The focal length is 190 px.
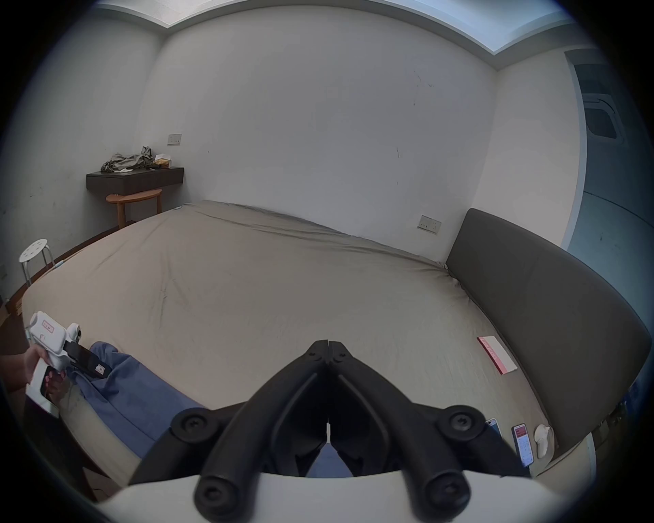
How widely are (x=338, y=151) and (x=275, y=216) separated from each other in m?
0.605

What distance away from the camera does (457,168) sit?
42.28 inches

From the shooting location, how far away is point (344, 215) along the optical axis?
51.62 inches

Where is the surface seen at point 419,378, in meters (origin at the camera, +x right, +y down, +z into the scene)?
(0.244, 0.306, 0.415)

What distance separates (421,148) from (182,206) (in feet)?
5.521

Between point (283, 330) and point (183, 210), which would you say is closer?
point (283, 330)

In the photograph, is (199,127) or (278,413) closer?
(278,413)

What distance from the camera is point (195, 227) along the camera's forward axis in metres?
0.849

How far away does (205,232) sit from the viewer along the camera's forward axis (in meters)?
0.833

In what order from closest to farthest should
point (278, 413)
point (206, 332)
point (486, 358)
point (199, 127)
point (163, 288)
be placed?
point (278, 413), point (206, 332), point (163, 288), point (486, 358), point (199, 127)

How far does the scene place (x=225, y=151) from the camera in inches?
45.86

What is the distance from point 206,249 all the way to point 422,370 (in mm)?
878

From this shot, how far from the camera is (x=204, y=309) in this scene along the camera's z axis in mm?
443

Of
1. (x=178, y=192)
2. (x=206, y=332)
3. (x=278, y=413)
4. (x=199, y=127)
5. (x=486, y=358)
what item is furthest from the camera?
(x=178, y=192)

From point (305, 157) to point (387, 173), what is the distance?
557 millimetres

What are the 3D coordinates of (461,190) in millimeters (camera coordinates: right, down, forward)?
(988, -522, 1136)

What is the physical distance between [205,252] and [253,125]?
1000 millimetres

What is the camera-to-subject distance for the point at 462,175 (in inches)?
42.80

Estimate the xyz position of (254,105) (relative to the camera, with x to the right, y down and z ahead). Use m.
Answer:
(-0.503, -1.104, 1.010)

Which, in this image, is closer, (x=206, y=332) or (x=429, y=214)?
(x=206, y=332)

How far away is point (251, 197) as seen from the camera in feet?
4.283

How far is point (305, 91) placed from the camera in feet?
3.142

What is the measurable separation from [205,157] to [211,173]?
15.0 centimetres
